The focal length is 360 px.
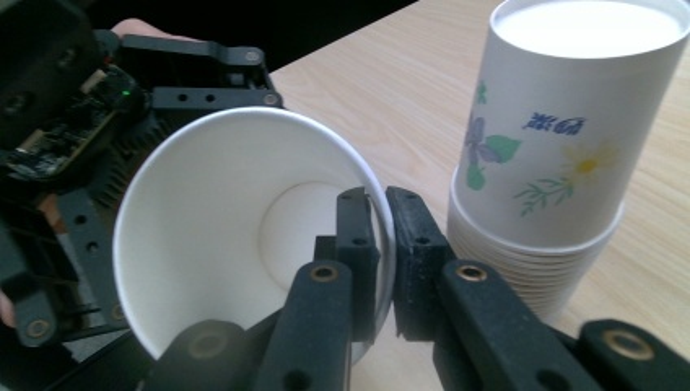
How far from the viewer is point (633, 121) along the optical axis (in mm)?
106

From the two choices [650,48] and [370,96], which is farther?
[370,96]

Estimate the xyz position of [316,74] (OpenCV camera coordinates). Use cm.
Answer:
(-3.7, -16.2, 47.4)

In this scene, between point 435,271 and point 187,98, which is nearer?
point 435,271

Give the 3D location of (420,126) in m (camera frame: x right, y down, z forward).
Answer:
(0.078, -0.071, 0.363)

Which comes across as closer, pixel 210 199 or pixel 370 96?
pixel 210 199

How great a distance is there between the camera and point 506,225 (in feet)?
0.47

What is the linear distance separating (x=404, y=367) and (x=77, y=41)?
22.1 centimetres

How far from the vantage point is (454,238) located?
179mm

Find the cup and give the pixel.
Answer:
(244, 245)

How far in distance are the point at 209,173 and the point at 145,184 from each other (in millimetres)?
18

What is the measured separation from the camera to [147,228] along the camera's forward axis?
9.8 centimetres

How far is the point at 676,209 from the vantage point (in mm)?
252

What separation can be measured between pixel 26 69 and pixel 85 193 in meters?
0.04

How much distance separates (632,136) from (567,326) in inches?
5.96

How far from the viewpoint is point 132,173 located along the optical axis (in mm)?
132

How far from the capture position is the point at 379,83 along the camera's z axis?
1.408 feet

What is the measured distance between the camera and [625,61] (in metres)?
0.09
